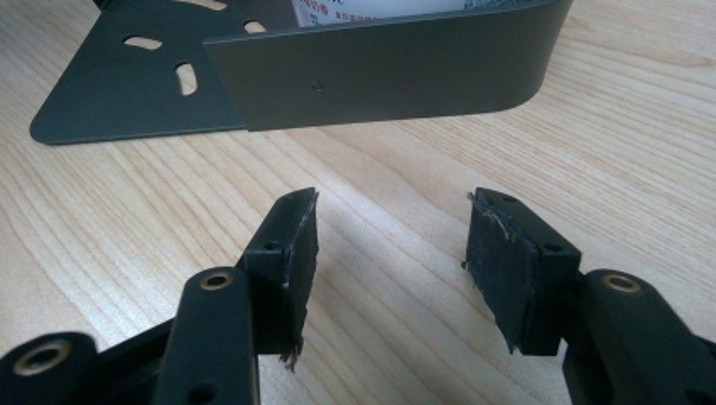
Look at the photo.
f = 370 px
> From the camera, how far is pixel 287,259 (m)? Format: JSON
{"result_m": 0.068}
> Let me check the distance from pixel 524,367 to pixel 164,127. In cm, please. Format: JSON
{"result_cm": 15.5}
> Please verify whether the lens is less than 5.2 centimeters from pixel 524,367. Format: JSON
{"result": false}
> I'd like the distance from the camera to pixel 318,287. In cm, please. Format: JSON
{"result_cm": 11.1}
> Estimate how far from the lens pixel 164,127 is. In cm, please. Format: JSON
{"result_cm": 15.2}
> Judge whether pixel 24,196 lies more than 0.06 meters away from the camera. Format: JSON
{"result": true}
